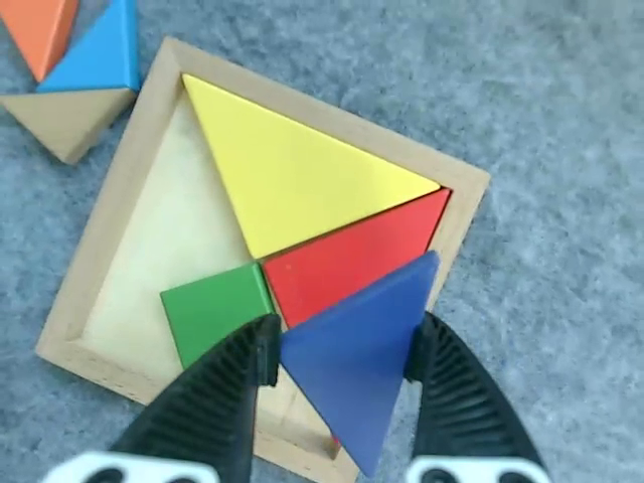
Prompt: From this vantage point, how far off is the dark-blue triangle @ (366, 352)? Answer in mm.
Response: 114 mm

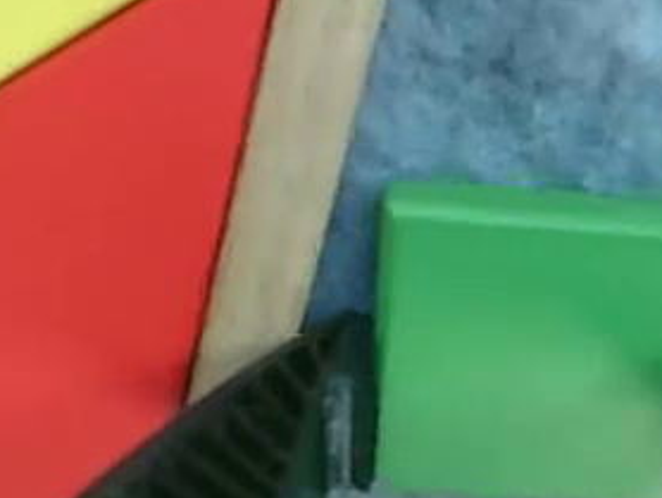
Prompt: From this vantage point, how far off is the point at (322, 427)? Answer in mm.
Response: 107 mm

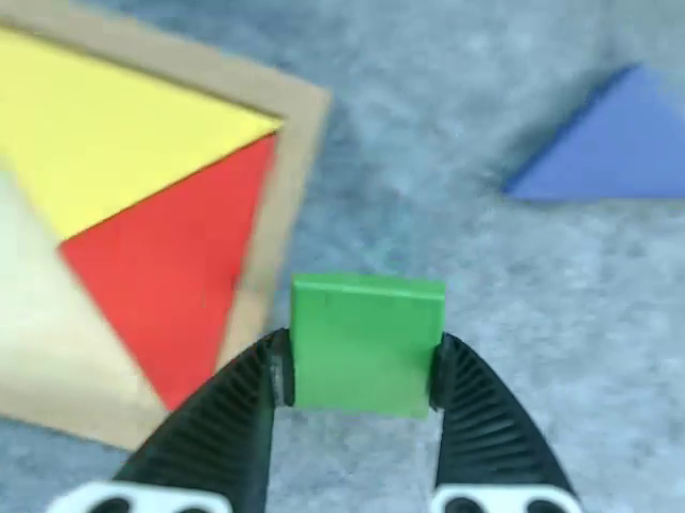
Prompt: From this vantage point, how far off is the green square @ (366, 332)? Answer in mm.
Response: 111 mm

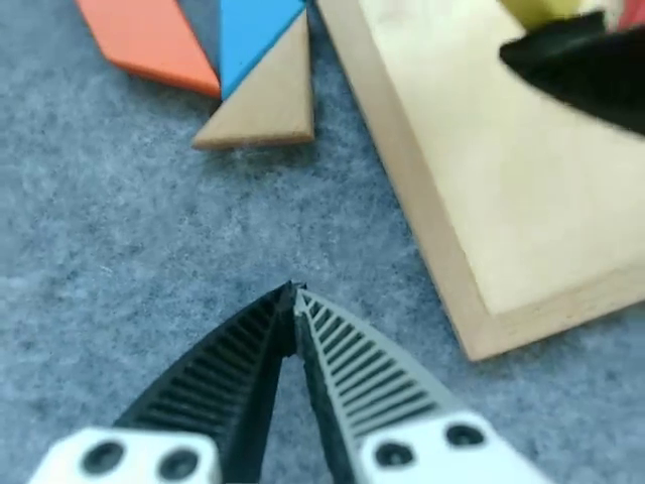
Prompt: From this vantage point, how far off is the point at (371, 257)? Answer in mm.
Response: 132 mm

